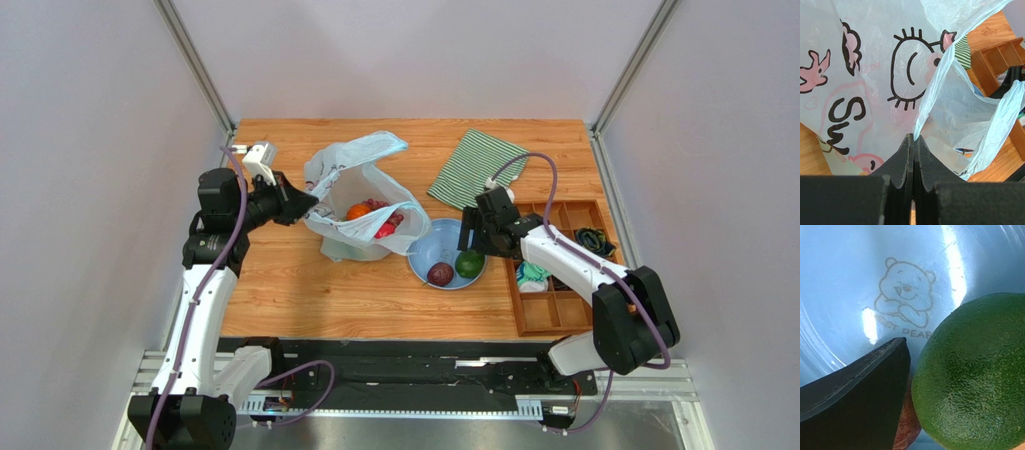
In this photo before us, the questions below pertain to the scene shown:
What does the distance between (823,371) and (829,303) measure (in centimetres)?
4.4

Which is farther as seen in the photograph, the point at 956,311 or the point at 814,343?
the point at 814,343

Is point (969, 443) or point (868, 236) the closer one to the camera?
point (969, 443)

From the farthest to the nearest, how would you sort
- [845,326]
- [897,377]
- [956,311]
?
[845,326] > [956,311] > [897,377]

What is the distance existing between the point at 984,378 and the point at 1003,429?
2.2 cm

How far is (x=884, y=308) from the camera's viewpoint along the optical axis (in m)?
0.221

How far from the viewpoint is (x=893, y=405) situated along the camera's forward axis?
134 millimetres

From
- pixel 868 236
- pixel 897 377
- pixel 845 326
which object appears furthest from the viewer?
pixel 845 326

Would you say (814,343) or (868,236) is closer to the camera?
(868,236)

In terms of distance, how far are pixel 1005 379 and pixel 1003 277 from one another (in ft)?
0.210

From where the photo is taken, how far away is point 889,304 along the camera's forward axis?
0.715 feet

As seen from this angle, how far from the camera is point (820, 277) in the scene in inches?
8.97

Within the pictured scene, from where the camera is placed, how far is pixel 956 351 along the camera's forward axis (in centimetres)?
15.1

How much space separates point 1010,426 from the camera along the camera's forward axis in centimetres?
14.5

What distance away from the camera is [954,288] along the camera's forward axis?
0.198m

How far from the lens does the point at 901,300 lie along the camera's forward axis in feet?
0.702

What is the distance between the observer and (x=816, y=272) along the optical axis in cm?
22.8

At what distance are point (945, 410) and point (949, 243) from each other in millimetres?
87

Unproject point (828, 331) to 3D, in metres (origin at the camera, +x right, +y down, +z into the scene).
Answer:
(-0.049, -0.004, 0.241)

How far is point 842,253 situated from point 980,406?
0.123 meters

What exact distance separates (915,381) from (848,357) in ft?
0.289

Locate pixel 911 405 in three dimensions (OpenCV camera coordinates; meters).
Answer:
(0.001, 0.035, 0.199)

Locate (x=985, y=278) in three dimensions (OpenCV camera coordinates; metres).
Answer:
(0.038, -0.031, 0.188)
